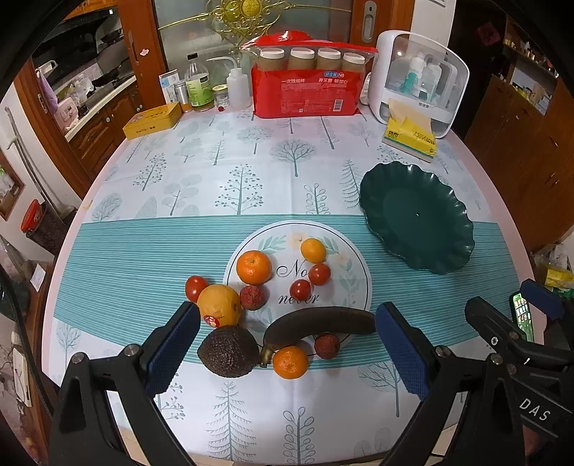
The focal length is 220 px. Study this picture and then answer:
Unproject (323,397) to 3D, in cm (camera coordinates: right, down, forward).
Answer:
(4.4, 18.4, 21.3)

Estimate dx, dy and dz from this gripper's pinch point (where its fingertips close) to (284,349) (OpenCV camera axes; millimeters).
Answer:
(-1, 81, 89)

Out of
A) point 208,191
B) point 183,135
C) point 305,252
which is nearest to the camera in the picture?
point 305,252

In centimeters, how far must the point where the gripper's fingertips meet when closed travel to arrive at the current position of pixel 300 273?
16.6

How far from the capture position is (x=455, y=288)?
27.4 centimetres

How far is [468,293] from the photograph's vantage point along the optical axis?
0.881 feet

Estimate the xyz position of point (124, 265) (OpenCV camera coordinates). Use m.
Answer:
(-0.271, 0.037, 0.298)

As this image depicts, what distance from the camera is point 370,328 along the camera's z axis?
0.764 feet

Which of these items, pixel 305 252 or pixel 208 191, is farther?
pixel 208 191

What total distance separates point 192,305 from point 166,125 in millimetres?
618

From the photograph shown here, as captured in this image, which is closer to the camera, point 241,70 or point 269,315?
point 269,315

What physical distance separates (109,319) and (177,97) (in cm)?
63.4

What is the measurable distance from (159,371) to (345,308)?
216mm

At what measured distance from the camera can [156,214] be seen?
35.0 cm

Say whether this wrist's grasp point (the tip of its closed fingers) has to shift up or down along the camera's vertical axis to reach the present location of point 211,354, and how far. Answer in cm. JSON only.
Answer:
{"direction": "down", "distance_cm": 7.9}

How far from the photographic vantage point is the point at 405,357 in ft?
0.241

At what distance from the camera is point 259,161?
413 millimetres

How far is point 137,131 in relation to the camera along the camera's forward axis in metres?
0.494

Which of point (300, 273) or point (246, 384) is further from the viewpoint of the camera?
point (300, 273)

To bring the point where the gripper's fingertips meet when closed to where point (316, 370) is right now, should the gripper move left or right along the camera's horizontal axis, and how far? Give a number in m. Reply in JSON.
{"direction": "right", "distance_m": 0.037}

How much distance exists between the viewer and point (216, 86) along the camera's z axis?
517 mm

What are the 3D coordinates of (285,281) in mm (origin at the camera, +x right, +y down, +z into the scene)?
(-1, 51, 289)

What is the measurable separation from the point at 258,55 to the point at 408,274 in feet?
1.685

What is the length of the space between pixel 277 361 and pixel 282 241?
168 millimetres

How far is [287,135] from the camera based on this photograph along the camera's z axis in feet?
1.512

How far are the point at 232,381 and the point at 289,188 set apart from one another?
31.0 cm

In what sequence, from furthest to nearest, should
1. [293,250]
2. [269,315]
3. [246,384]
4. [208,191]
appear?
[208,191], [293,250], [269,315], [246,384]
